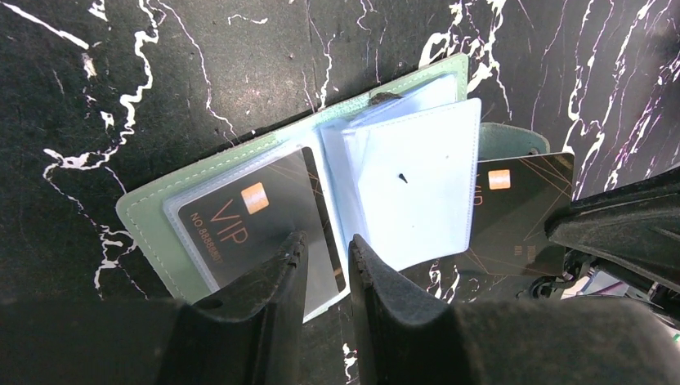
[INFO] further back: the point at x=512, y=136 or the point at x=634, y=60: point at x=634, y=60
[INFO] the point at x=288, y=247 ↔ the point at x=471, y=225 distance (mm): 100
[INFO] the point at x=471, y=225 depth (from camera) (mm): 176
[INFO] 3D dist the point at x=512, y=136 to the point at x=363, y=14 (mm): 102
